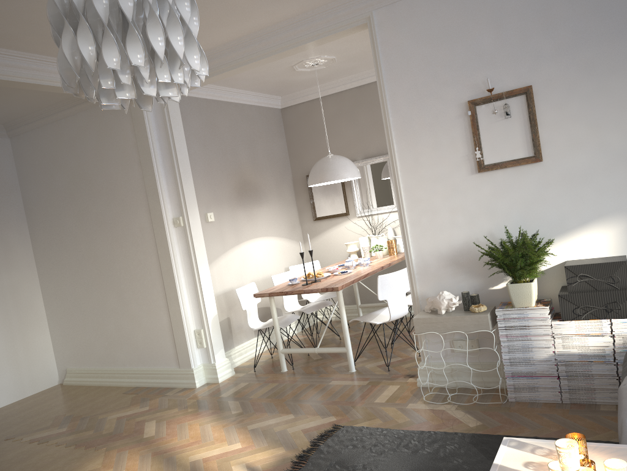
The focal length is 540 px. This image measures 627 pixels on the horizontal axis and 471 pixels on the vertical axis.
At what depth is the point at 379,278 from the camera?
433 cm

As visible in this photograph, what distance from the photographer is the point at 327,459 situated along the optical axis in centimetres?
304

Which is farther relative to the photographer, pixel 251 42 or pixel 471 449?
pixel 251 42

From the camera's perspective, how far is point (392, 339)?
16.5 ft

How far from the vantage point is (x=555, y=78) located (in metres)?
3.26

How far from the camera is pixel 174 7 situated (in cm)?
134

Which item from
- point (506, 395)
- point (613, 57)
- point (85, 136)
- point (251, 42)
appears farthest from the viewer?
point (85, 136)

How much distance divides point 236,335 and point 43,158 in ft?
8.68

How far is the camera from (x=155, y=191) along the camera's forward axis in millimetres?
4792

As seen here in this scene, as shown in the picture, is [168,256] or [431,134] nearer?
[431,134]

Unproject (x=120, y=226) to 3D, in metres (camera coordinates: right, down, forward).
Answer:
(-1.80, -0.16, 5.09)

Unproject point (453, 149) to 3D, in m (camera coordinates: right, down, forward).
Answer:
(0.93, -0.63, 3.61)

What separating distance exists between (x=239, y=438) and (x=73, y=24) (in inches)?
114

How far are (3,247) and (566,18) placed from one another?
17.6ft

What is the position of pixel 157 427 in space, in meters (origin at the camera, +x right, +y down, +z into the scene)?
(-1.16, 1.36, 4.02)

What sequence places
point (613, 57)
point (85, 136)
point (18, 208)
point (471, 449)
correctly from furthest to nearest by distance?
point (18, 208) → point (85, 136) → point (613, 57) → point (471, 449)

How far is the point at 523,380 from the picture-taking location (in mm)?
3341

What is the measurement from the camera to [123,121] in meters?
4.88

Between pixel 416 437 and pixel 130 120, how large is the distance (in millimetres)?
3568

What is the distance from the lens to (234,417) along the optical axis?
3.96 m

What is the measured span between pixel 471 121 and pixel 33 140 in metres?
4.37

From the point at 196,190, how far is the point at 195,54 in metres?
3.98
